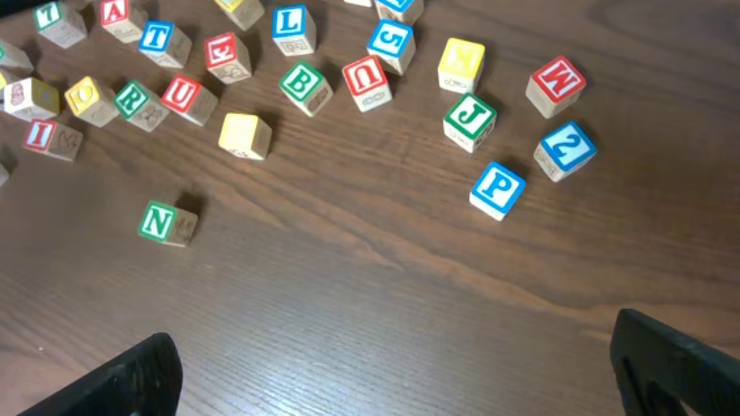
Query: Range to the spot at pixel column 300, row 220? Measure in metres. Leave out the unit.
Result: 0.364
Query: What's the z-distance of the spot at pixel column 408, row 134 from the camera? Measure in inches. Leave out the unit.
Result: 14.2
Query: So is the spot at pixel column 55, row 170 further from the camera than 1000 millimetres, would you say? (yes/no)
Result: No.
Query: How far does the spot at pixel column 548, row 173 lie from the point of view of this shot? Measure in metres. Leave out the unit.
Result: 0.326
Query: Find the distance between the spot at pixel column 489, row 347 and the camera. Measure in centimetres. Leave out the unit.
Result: 31.4
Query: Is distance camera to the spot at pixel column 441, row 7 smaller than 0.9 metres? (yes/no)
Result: Yes.
